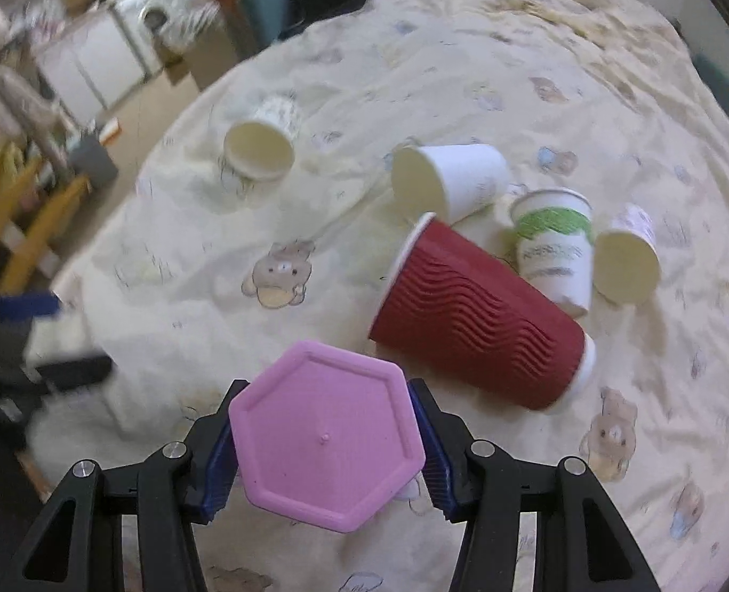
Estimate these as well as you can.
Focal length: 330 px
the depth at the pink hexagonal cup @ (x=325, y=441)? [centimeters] That's 7.8 centimeters.
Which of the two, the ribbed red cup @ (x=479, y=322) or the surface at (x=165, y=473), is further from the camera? The ribbed red cup @ (x=479, y=322) sits farther back.
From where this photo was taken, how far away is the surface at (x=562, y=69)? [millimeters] Around 402 millimeters.
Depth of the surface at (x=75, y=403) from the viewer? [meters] Approximately 0.159 meters.
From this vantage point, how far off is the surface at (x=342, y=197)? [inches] Its depth is about 11.3 inches.
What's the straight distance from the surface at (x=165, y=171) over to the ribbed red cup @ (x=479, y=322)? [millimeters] Approximately 322 millimeters.
